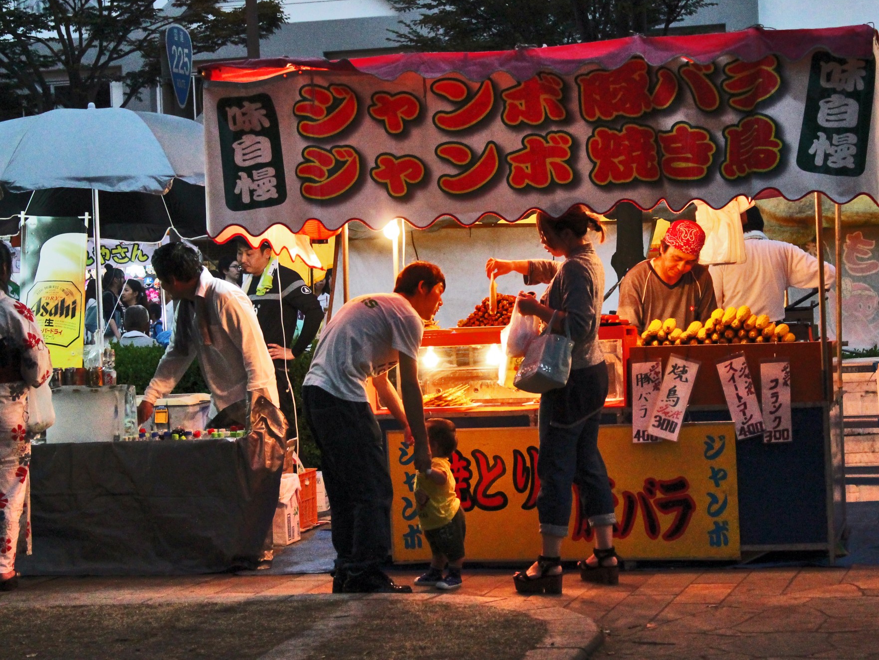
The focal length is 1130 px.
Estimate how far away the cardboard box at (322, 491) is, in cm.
907.8
